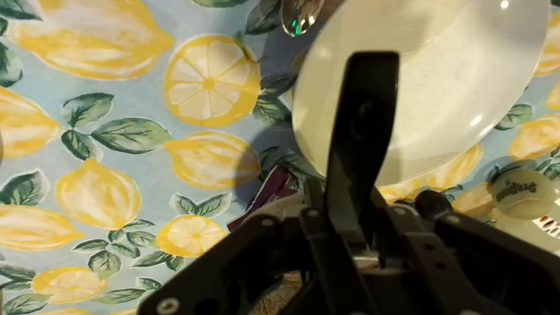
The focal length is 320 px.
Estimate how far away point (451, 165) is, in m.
0.390
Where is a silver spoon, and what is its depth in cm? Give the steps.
Position in the image: (296, 19)
Opposite edges: (281, 18), (316, 18)
Apparent size = 316 − 281 = 35 px
Physical size ≈ 2.4 cm
Depth = focal length × physical size / apparent size = 320 × 2.4 / 35 = 21.9 cm
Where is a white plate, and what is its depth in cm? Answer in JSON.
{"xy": [467, 42], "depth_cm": 26.8}
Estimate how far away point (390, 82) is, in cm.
9.8
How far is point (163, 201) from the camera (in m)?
0.318
